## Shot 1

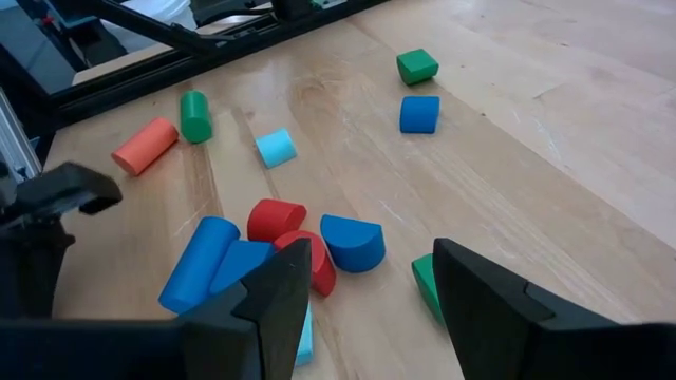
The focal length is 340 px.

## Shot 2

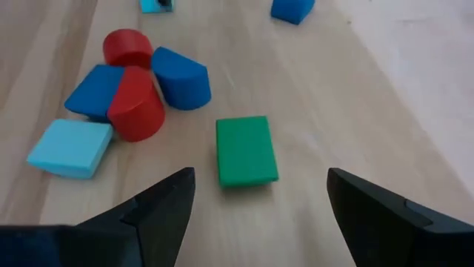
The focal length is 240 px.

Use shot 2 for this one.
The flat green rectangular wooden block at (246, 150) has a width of 2.9 cm.
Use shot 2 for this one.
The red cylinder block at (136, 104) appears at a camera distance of 13.4 cm.
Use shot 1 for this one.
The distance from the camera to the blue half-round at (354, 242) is 20.0 cm.
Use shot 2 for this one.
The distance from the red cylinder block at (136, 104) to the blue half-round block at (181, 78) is 3.0 cm.
